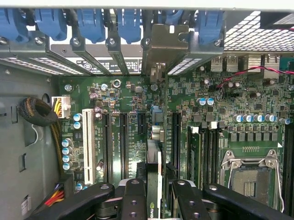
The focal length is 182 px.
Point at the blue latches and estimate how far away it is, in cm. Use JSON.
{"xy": [129, 20], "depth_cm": 8.9}
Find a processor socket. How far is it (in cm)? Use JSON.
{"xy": [250, 176], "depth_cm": 22.5}
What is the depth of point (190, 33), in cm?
10.3
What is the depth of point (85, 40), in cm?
10.2
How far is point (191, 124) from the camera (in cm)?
21.8
